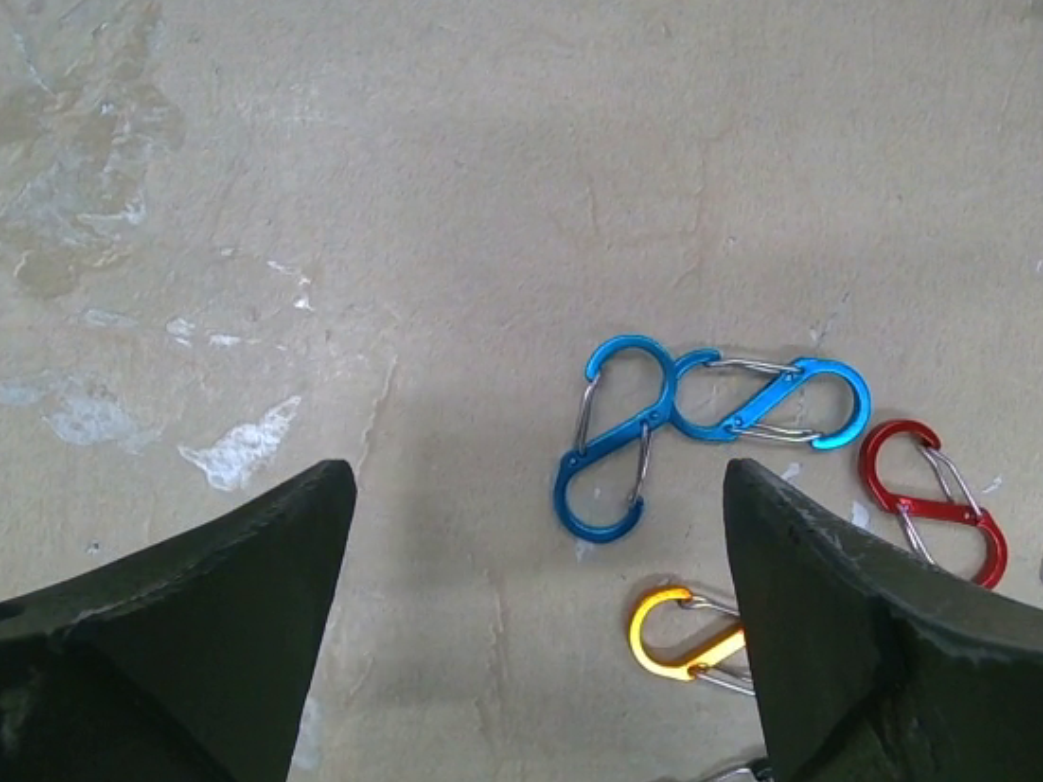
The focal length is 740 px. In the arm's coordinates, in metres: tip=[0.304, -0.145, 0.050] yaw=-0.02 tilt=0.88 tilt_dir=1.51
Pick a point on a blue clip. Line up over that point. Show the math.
Blue clip: pixel (587, 451)
Going straight down, the gripper lands at: (536, 460)
Offset right in the image ≈ 0.012 m
Offset up in the image ≈ 0.002 m
Image right, in the arm's axes = (cos(yaw), sin(yaw)) = (cos(-0.02), sin(-0.02)) = (1.000, -0.020)
Image up, in the arm's axes = (-sin(yaw), cos(yaw)) = (0.020, 1.000)
Move = offset right × image right + offset up × image up = 0.012 × (1.000, -0.020) + 0.002 × (0.020, 1.000) = (0.012, 0.002) m
New position = tip + move = (0.304, -0.145) + (0.012, 0.002) = (0.316, -0.143) m
Length of the move = √(0.012² + 0.002²) = 0.012 m
Lined up before the move (within 0.02 m)? 0.012 < 0.02, so yes
